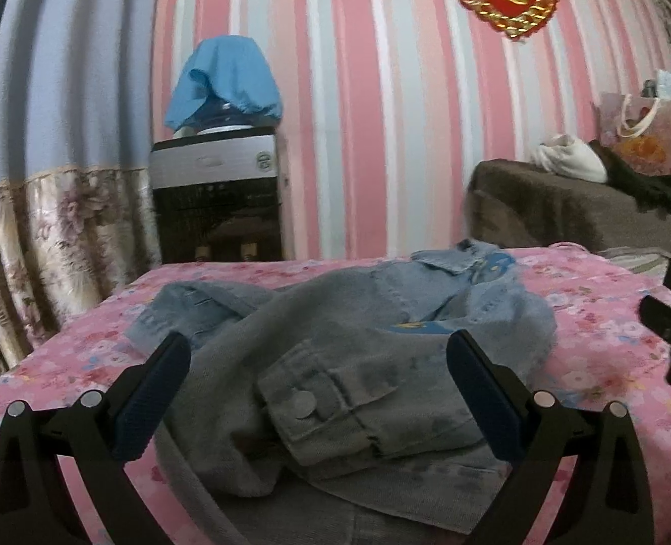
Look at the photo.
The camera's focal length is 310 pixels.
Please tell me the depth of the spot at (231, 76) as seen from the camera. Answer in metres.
0.692
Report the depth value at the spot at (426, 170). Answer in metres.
1.017
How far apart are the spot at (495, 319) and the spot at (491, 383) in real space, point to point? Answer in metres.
0.266
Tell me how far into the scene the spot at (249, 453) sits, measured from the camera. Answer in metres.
0.144
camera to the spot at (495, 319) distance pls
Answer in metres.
0.309
